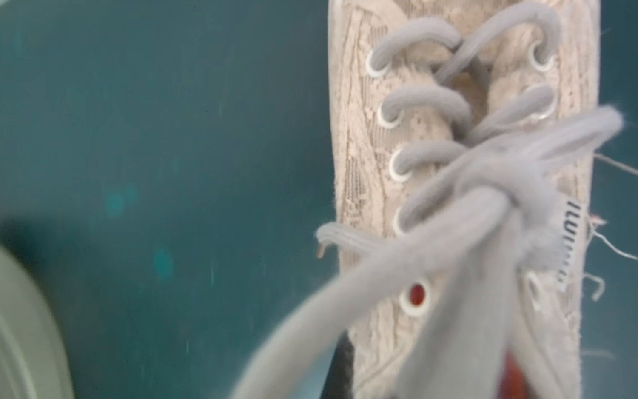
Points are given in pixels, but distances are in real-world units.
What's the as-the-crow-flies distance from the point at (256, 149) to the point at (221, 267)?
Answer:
6.2 cm
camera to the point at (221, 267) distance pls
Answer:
16.2 cm
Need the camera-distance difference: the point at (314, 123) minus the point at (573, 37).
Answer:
6.3 cm
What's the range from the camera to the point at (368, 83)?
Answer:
9.2 cm
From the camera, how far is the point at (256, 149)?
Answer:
15.4 cm
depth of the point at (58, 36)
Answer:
18.3 cm
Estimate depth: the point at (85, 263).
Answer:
18.4 cm
